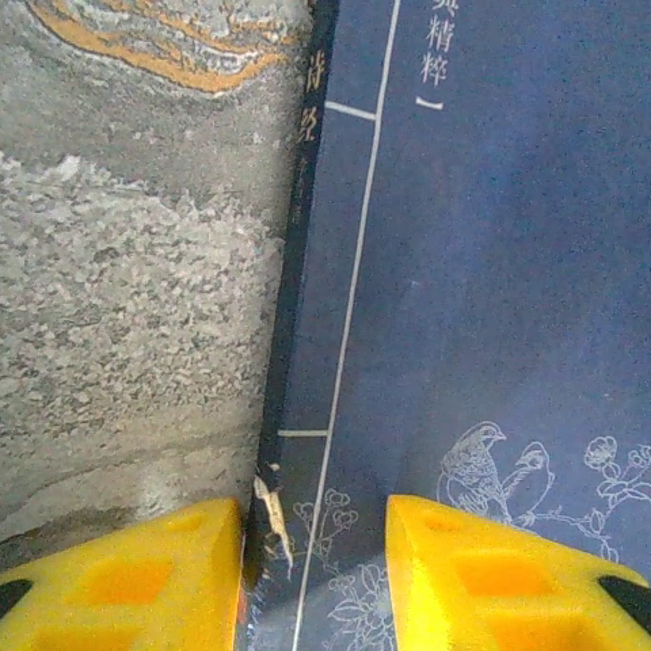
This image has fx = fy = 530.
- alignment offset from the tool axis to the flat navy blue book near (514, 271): Right 0.035 m / up 0.040 m
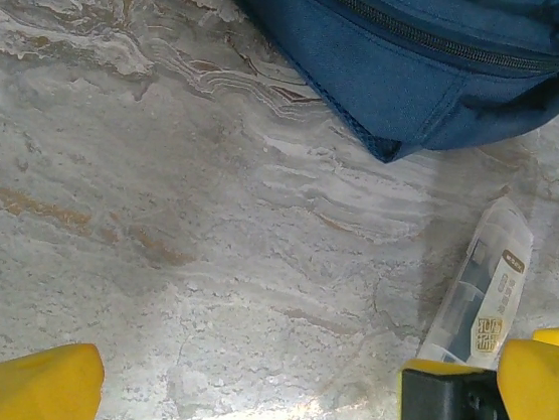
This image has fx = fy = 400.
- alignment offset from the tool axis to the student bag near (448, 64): Right 0.071 m / up 0.056 m
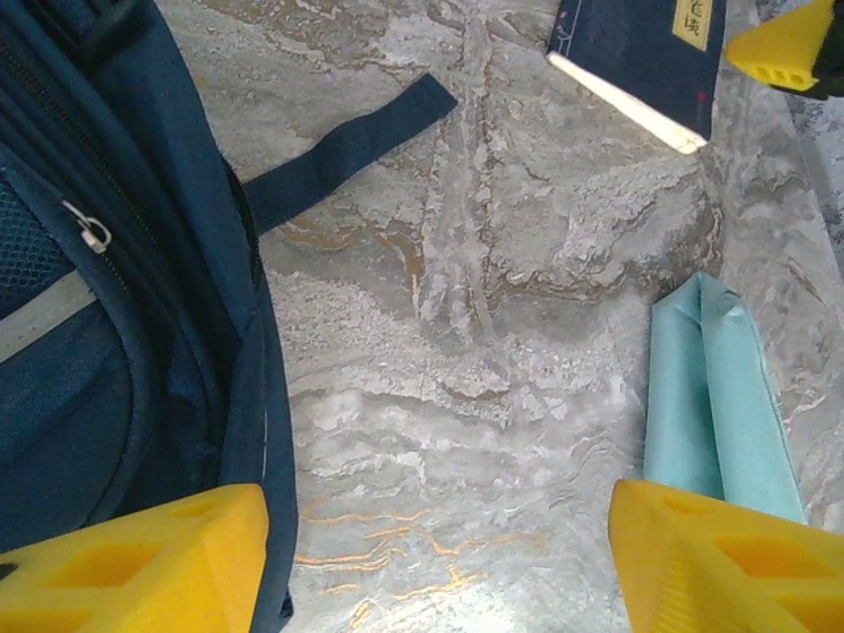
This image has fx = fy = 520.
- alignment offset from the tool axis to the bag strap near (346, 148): Left 0.044 m / up 0.037 m
